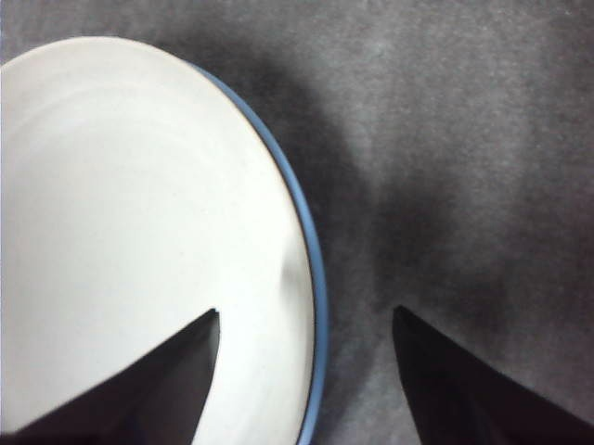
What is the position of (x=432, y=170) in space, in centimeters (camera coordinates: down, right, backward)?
(-1.6, 4.1, -13.4)

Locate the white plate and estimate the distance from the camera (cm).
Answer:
(140, 233), 17.6 cm

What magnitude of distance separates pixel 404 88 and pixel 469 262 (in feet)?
0.20

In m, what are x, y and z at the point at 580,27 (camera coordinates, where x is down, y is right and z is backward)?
(-0.056, 0.080, -0.120)

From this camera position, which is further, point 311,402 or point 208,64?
point 208,64

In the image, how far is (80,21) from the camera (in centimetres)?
21.3

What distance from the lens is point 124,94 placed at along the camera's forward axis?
0.558ft

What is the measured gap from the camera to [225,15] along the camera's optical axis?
175mm

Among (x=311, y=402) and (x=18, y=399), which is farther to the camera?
(x=18, y=399)

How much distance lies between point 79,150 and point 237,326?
11.1cm

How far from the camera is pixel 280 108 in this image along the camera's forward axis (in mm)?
160

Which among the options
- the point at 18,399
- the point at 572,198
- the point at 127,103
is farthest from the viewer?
the point at 18,399

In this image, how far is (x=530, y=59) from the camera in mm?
125

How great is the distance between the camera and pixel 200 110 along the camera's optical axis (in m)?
0.15

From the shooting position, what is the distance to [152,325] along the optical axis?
0.558 ft

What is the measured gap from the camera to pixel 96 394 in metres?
0.08

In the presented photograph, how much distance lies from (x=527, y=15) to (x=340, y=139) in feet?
0.22

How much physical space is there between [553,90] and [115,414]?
136mm
